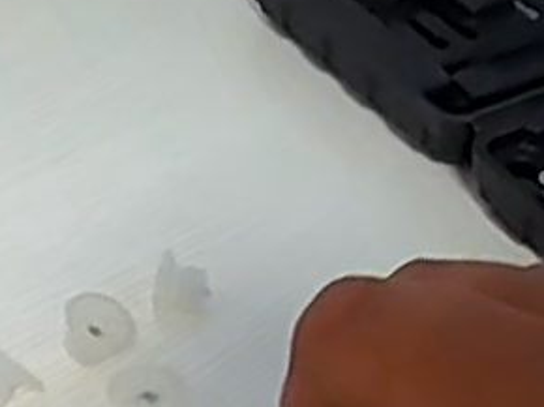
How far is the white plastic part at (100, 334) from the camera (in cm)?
40.8
